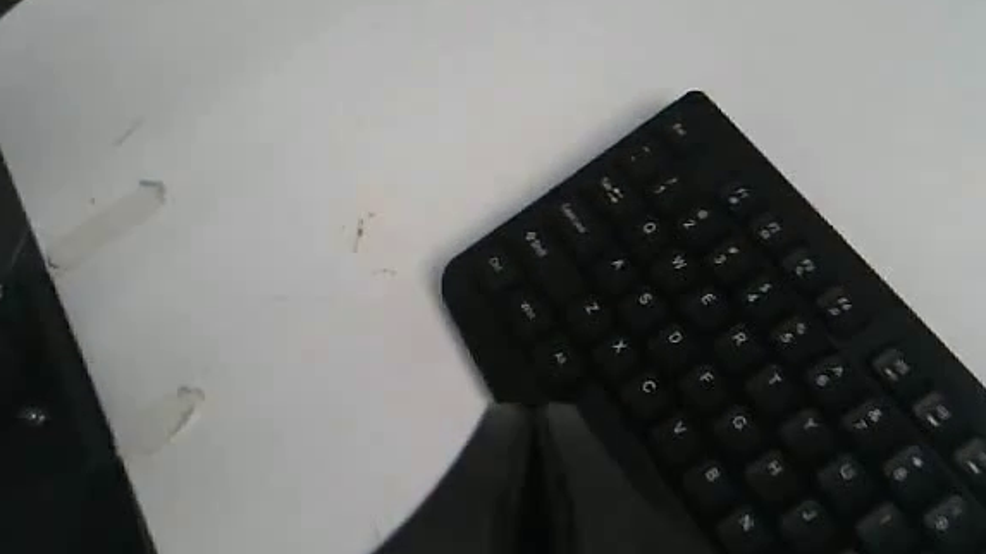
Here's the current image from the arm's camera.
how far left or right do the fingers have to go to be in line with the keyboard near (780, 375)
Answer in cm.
Looks like 9.2 cm right.
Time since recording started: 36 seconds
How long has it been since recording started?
36 seconds
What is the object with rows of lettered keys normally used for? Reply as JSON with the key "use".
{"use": "typing text and commands into a computer"}
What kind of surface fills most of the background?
A white, marked flat surface
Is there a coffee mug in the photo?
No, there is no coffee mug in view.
